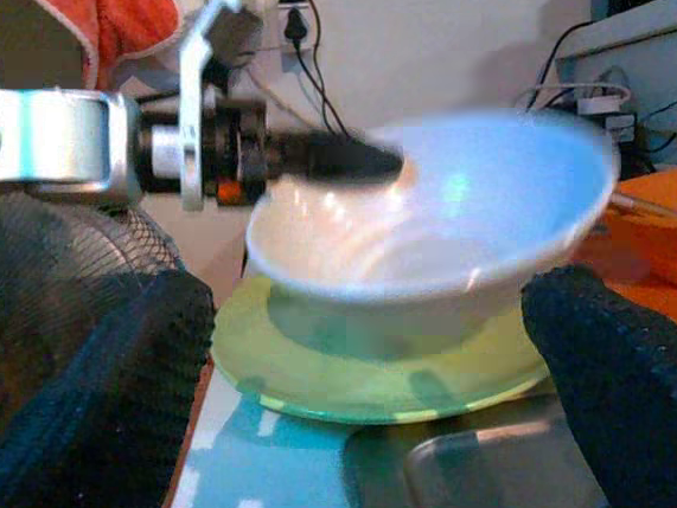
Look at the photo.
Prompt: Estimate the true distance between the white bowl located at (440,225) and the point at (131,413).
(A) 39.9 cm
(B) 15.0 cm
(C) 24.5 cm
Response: (C) 24.5 cm

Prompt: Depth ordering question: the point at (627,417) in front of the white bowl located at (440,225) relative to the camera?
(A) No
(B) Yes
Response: (B) Yes

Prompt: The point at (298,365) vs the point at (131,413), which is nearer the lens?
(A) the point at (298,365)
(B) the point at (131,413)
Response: (B) the point at (131,413)

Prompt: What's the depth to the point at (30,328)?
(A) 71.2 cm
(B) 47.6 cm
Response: (B) 47.6 cm

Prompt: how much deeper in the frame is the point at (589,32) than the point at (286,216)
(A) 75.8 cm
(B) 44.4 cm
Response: (B) 44.4 cm

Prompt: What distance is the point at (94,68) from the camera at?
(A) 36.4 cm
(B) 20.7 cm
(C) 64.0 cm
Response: (C) 64.0 cm

